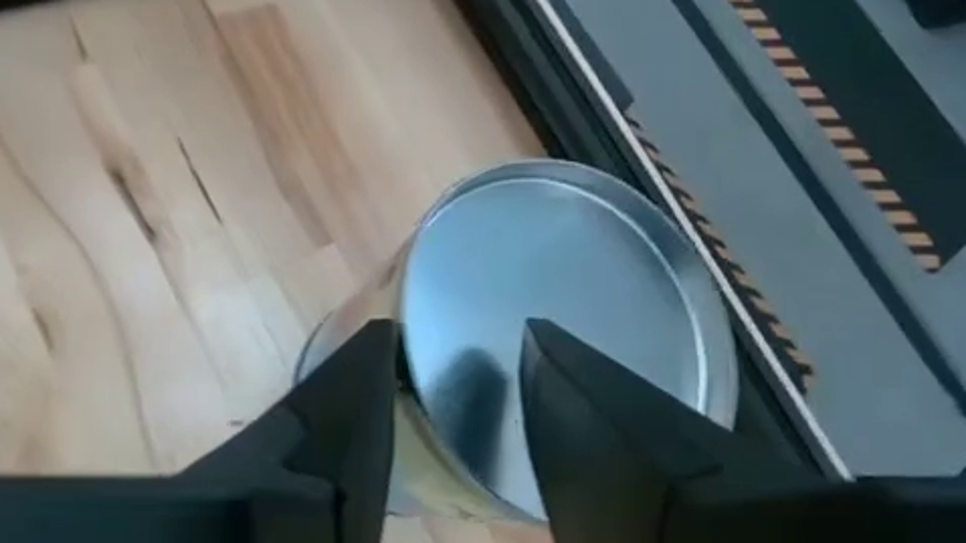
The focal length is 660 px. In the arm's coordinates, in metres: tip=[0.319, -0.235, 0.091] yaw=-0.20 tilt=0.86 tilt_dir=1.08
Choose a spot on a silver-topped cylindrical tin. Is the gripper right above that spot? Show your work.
Silver-topped cylindrical tin: pixel (591, 275)
Going straight down, the gripper lands at: (459, 348)
Error right in the picture ≈ 0.025 m
Error up in the picture ≈ 0.015 m
Picture right, in the arm's axes = (cos(yaw), sin(yaw)) = (cos(-0.20), sin(-0.20)) = (0.980, -0.199)
Picture up, in the arm's axes = (-sin(yaw), cos(yaw)) = (0.199, 0.980)
Move = error right × picture right + error up × picture up = 0.025 × (0.980, -0.199) + 0.015 × (0.199, 0.980) = (0.027, 0.010) m
New position = tip + move = (0.319, -0.235) + (0.027, 0.010) = (0.346, -0.225) m
Distance to move = √(0.027² + 0.010²) = 0.029 m
Lined up (within 0.02 m)? 0.029 ≥ 0.02, so no
